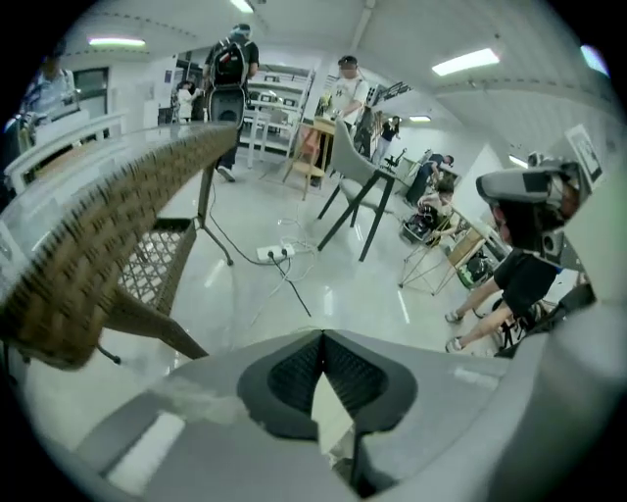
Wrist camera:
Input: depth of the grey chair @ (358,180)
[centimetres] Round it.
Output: 70
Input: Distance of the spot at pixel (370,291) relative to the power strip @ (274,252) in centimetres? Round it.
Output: 65
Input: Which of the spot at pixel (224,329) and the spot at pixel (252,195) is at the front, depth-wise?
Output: spot at pixel (224,329)
